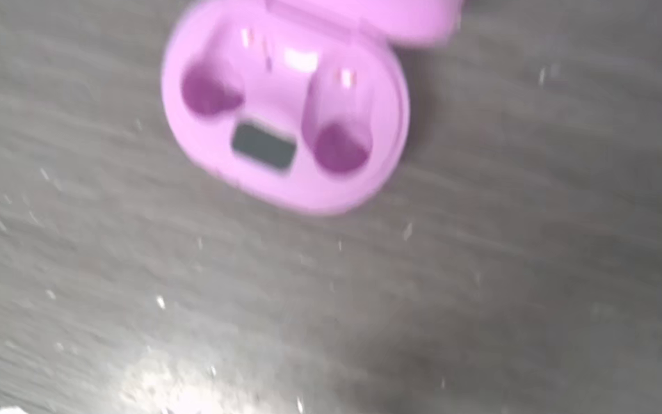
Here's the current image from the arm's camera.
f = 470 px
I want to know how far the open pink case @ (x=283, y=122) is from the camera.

Close to 10.4 cm.

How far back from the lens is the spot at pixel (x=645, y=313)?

It's about 12.2 cm away.

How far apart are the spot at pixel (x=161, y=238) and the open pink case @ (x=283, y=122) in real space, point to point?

approx 5.3 cm

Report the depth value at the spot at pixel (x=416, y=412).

The depth is 12.7 cm.

